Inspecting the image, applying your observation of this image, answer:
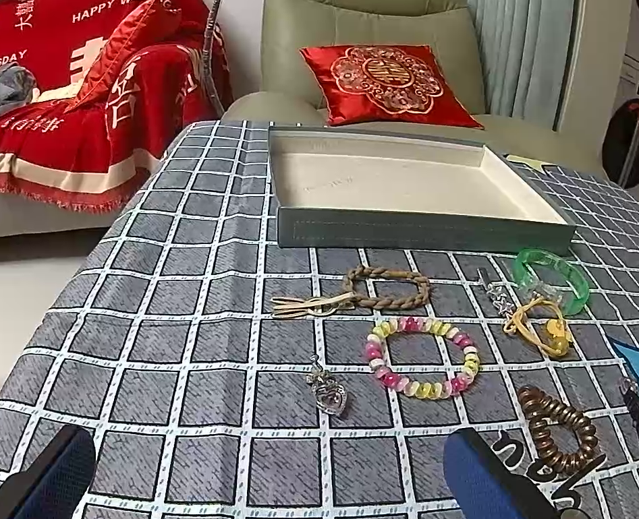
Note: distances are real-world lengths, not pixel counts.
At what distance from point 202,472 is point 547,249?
0.355 meters

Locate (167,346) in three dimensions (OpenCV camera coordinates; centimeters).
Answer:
(-9.1, 5.1, 23.4)

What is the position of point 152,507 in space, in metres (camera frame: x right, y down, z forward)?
(-0.072, 0.110, 0.150)

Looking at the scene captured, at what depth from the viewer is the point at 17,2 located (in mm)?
1100

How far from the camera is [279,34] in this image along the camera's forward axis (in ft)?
3.997

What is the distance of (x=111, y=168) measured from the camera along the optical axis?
0.904 meters

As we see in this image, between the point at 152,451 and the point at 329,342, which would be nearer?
the point at 152,451

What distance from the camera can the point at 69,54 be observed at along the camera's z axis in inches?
48.67

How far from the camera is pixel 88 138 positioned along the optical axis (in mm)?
907

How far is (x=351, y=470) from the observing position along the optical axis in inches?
7.02

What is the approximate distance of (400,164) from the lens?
50.1cm

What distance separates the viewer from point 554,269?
13.67 inches

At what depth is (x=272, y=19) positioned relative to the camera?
1.221 metres

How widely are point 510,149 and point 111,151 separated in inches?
37.76

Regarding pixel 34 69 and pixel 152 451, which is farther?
pixel 34 69

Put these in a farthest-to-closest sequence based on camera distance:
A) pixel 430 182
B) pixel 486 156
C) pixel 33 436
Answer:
1. pixel 486 156
2. pixel 430 182
3. pixel 33 436

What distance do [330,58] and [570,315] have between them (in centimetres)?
103.9

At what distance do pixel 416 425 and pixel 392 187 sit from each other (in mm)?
283

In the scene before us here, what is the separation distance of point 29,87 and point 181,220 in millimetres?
1378

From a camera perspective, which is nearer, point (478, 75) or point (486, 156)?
point (486, 156)

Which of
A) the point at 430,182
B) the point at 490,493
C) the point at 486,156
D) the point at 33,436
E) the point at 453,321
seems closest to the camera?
the point at 490,493

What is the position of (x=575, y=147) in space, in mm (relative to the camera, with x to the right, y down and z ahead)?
(715, -328, 974)

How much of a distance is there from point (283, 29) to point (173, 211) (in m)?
1.112
